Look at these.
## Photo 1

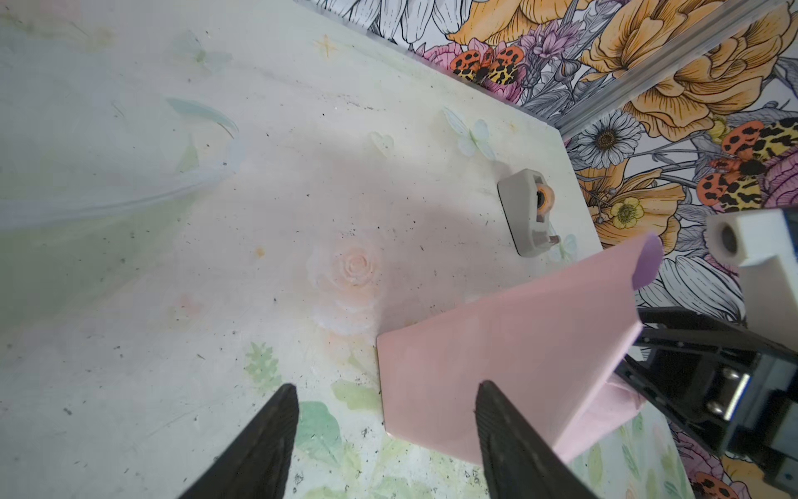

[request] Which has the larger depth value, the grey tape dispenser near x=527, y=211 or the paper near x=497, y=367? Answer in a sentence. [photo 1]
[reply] The more distant is the grey tape dispenser.
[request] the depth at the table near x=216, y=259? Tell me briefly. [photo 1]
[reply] Looks like 8.5 inches.
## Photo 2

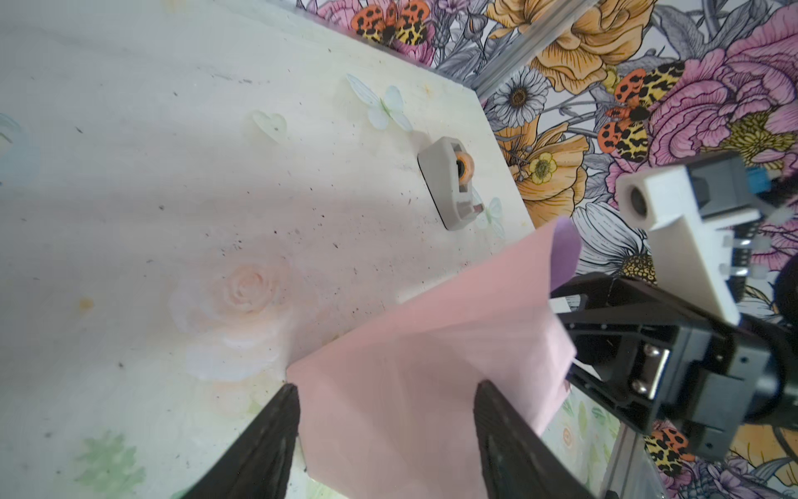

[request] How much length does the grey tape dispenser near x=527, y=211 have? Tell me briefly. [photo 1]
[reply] Looks like 4.6 inches.
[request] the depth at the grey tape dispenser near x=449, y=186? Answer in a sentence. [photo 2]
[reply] It's roughly 15.2 inches from the lens.
